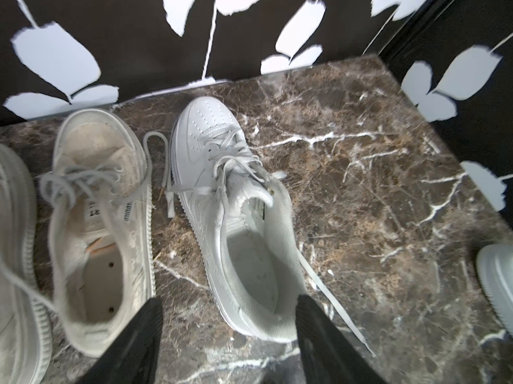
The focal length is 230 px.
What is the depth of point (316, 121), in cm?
40.2
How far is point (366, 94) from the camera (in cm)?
45.6
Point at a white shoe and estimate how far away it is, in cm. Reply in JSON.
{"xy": [234, 200], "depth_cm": 19.0}
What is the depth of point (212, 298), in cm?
26.3
